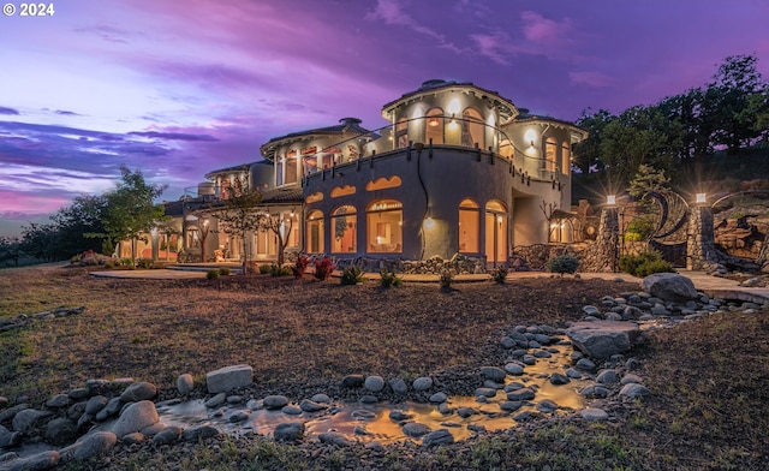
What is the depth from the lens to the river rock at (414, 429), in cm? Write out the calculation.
Edge pixels: (402, 426), (431, 431)
Physical span across the line of sight ≈ 29.3 cm
Span in pixels = √((431 - 402)² + (431 - 426)²) = 29 px
Focal length ≈ 400 px
Distance = focal length · physical span / span in pixels = 400 · 29.3 / 29 = 404.1 cm
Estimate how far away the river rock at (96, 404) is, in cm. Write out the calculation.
Edge pixels: (85, 413), (104, 396)
Physical span across the line of sight ≈ 30.3 cm
Span in pixels = √((104 - 85)² + (413 - 396)²) = 25 px
Distance = focal length · physical span / span in pixels = 400 · 30.3 / 25 = 484.8 cm
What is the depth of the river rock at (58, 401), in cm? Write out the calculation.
Edge pixels: (46, 405), (70, 398)
Physical span across the line of sight ≈ 30.4 cm
Span in pixels = √((70 - 46)² + (405 - 398)²) = 25 px
Distance = focal length · physical span / span in pixels = 400 · 30.4 / 25 = 486.4 cm
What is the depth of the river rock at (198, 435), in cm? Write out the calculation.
Edge pixels: (182, 436), (219, 432)
Physical span across the line of sight ≈ 36.1 cm
Span in pixels = √((219 - 182)² + (436 - 432)²) = 37 px
Distance = focal length · physical span / span in pixels = 400 · 36.1 / 37 = 390.3 cm
